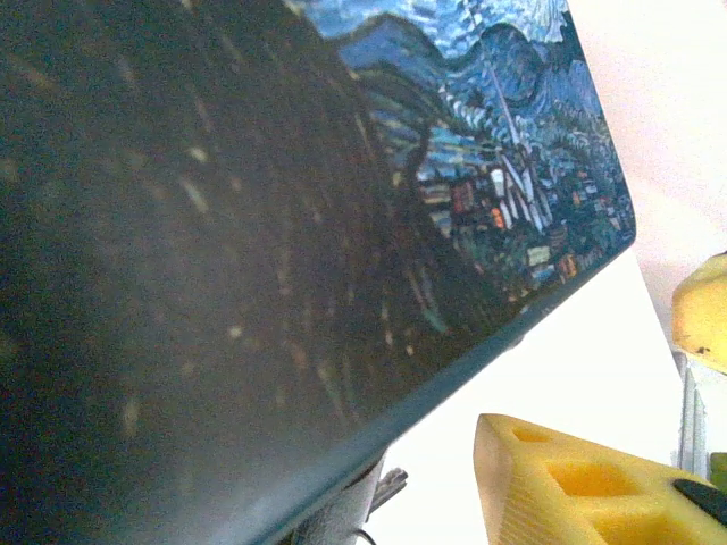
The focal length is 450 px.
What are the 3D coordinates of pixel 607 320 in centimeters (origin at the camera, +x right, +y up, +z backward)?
(18.0, -3.6, -32.8)

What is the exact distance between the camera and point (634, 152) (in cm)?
47.2

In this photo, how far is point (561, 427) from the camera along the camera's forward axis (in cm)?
22.9

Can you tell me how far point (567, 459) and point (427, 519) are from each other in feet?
0.282

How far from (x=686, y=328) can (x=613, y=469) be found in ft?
0.184

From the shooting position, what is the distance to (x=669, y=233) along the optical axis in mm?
480

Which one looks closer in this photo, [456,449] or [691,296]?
[691,296]

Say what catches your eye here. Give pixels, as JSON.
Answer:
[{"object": "blue starry-painted tin", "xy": [477, 172]}, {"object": "tiny padlock", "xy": [342, 517]}]

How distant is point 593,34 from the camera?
45.5 cm

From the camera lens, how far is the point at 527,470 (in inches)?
2.65

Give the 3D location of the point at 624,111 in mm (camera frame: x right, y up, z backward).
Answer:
(272, 168, -464)

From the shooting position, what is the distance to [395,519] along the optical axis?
0.132 metres

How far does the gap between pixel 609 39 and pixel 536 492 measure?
52.2 centimetres

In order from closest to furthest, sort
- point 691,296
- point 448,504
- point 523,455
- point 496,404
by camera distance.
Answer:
point 523,455, point 691,296, point 448,504, point 496,404

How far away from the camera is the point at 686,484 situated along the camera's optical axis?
6.3 cm

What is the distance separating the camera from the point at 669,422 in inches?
15.32

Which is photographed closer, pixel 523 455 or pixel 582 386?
pixel 523 455

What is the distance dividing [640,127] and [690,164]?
6.1 cm
